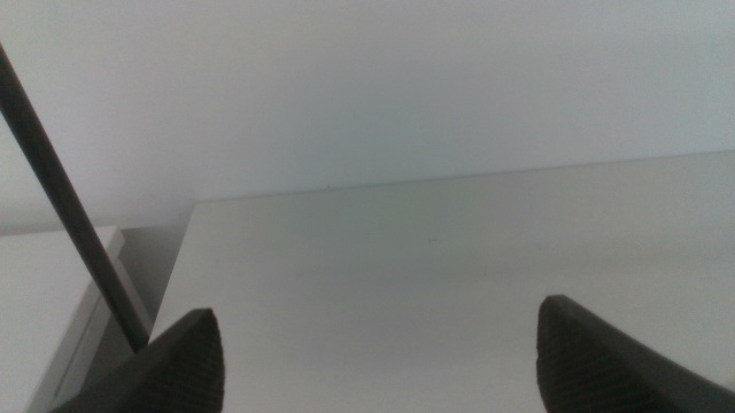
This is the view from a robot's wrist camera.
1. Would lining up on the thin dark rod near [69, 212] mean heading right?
nope
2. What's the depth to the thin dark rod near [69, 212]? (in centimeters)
42.4
